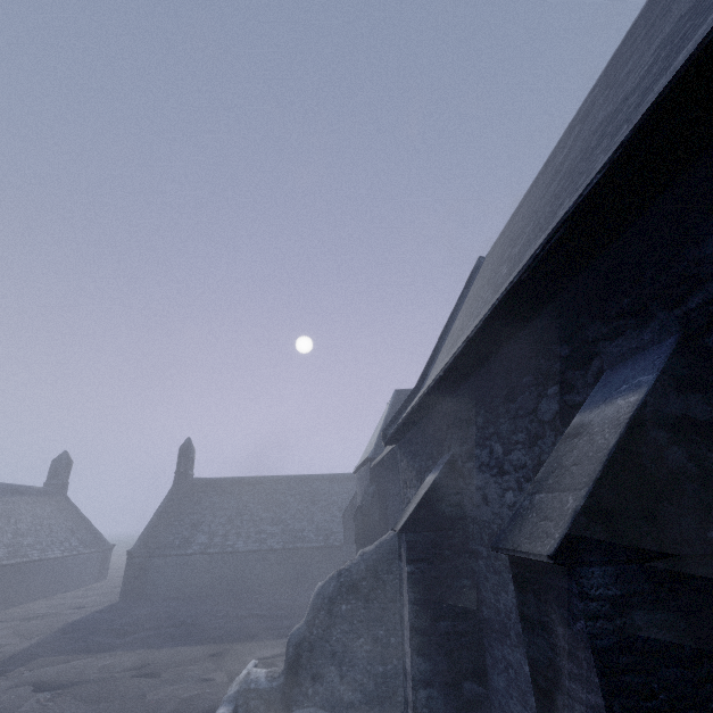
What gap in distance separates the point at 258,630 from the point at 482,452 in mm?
19092

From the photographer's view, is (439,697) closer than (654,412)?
No

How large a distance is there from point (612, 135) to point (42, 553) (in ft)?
141

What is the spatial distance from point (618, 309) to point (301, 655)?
891 centimetres

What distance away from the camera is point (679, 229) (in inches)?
89.9

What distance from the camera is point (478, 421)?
521 centimetres

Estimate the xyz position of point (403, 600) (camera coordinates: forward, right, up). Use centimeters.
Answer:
(559, 71, -374)

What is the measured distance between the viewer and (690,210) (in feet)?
7.26

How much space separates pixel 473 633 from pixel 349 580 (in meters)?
3.79

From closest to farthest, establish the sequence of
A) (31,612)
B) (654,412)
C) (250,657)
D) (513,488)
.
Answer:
(654,412), (513,488), (250,657), (31,612)

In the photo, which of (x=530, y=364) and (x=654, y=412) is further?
(x=530, y=364)

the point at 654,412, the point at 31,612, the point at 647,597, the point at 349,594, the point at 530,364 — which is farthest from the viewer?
the point at 31,612

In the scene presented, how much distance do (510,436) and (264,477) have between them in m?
36.6

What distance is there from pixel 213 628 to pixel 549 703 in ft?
74.1

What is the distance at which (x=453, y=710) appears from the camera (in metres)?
4.86

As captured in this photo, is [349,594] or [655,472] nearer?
[655,472]

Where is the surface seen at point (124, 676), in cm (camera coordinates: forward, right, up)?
(1331, -850, -1170)

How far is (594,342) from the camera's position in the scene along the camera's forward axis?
9.84 feet

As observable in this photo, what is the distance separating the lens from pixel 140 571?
27506 millimetres

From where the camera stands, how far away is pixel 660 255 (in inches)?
95.0

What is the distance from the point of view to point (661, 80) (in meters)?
3.34

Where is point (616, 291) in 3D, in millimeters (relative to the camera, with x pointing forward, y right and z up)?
(2766, 1968, 490)

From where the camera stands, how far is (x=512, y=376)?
4.28 metres
